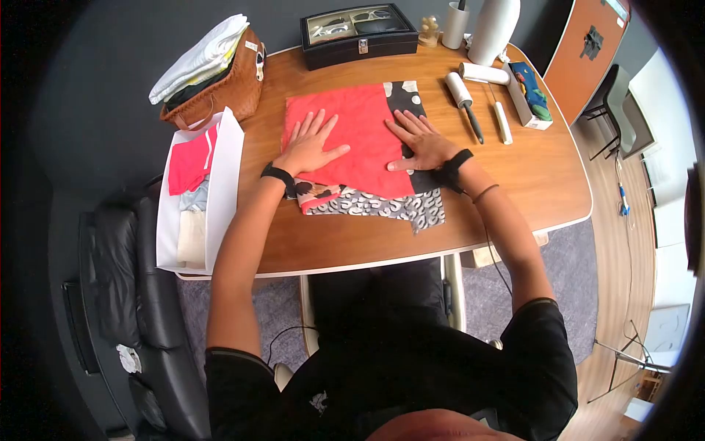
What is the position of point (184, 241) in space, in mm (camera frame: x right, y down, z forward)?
(-473, 57, 466)

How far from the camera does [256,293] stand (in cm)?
120.9

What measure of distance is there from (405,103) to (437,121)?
0.301 feet

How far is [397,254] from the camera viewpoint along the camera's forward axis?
0.46 metres

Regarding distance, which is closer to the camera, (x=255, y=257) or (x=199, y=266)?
(x=255, y=257)

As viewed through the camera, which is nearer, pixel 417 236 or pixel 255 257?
pixel 255 257

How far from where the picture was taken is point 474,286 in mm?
1099

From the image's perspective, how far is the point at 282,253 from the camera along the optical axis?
50.7cm

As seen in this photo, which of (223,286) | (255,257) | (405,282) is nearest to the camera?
(223,286)

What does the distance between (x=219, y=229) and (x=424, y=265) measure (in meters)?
0.51

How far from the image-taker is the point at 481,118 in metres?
0.49

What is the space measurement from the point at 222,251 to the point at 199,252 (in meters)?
0.24

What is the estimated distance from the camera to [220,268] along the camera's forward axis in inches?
11.70

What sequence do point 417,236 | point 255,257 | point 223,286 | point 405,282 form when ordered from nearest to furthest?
point 223,286 < point 255,257 < point 417,236 < point 405,282

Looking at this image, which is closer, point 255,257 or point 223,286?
point 223,286

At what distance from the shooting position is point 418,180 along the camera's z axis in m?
0.47

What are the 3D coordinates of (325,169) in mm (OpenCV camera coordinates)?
(-75, -111, 480)

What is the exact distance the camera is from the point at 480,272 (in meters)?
1.11

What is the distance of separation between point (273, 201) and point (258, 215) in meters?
0.04

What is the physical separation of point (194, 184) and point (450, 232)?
62.2cm

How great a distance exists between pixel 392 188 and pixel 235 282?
346 millimetres

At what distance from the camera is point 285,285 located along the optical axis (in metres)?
1.22

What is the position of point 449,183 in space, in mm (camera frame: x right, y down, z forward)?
(188, -77, 448)
